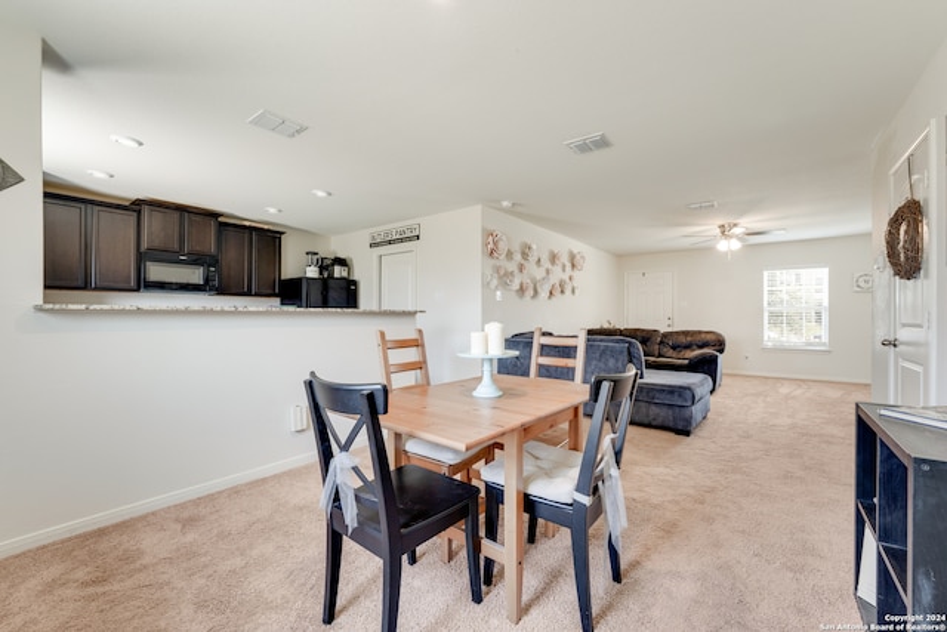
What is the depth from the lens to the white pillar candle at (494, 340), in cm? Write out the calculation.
Opposite edges: (493, 321), (496, 355)
Actual size across the line of sight ≈ 15.9 cm
Size in pixels = sqrt((496 - 493)^2 + (355 - 321)^2) = 34 px
Focal length ≈ 390 px
Depth = focal length * actual size / size in pixels = 390 * 15.9 / 34 = 182.4 cm
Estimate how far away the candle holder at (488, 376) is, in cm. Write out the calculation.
Opposite edges: (457, 354), (518, 354)
Actual size across the line of sight ≈ 29.5 cm
Size in pixels = 518 - 457 = 61 px
Depth = focal length * actual size / size in pixels = 390 * 29.5 / 61 = 188.6 cm
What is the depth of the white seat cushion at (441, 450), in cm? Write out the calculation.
Opposite edges: (404, 442), (472, 455)
Actual size across the line of sight ≈ 31.6 cm
Size in pixels = sqrt((472 - 404)^2 + (455 - 442)^2) = 69 px
Depth = focal length * actual size / size in pixels = 390 * 31.6 / 69 = 178.6 cm
